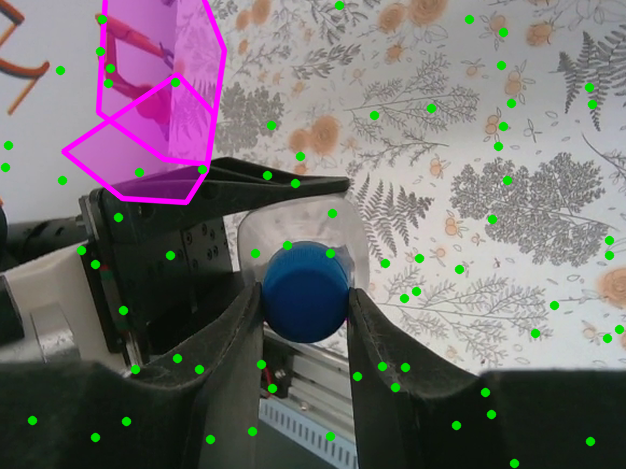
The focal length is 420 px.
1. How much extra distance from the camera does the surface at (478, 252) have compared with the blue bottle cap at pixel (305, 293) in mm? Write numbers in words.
two hundred forty-eight millimetres
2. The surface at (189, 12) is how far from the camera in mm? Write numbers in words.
seven hundred eight millimetres
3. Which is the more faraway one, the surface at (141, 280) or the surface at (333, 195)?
the surface at (333, 195)
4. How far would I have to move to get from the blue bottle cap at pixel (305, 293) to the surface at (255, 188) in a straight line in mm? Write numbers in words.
eighty-one millimetres
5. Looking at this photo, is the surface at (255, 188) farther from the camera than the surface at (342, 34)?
no
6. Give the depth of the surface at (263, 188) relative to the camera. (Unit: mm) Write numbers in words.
two hundred two millimetres
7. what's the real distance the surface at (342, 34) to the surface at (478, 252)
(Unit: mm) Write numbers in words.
two hundred ninety-two millimetres
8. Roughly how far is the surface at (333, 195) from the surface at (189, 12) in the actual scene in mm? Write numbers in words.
six hundred forty-one millimetres
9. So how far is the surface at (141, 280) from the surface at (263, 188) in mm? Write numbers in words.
sixty-nine millimetres
